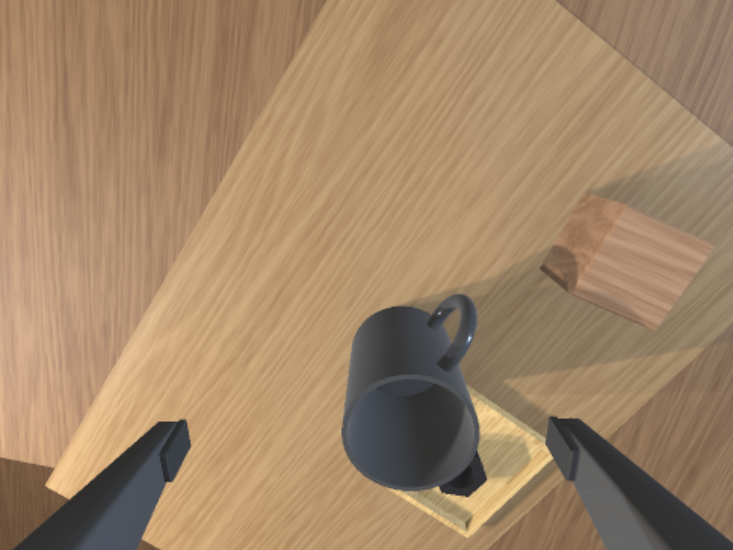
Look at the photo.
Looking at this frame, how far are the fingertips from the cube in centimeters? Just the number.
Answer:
21.9
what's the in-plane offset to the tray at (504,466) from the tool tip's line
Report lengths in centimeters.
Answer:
12.1 to the right; 18.8 down
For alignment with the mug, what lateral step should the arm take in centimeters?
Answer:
3.9 to the right
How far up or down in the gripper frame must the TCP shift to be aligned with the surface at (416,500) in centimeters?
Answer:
21.9 down
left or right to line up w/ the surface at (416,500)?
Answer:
right
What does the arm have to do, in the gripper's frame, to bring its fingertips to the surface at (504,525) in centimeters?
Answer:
12.9 to the right; 25.4 down; 20.8 forward
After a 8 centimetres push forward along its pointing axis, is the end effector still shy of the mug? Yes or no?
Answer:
yes
